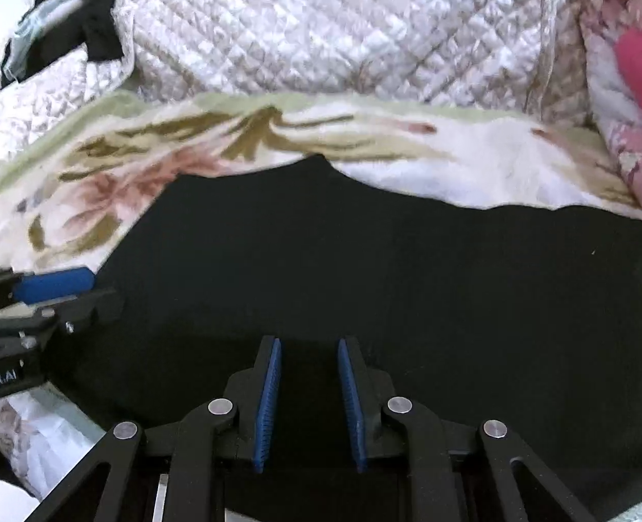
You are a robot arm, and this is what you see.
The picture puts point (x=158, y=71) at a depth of 478 millimetres.
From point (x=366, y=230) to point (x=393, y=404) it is 123 millimetres.
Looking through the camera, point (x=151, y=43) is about 437 millimetres away.
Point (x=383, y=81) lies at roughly 418 millimetres from the camera.
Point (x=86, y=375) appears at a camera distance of 127 millimetres.
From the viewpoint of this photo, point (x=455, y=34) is 341 millimetres away.
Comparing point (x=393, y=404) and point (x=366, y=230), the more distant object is point (x=366, y=230).
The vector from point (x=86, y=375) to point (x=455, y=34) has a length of 549 millimetres.
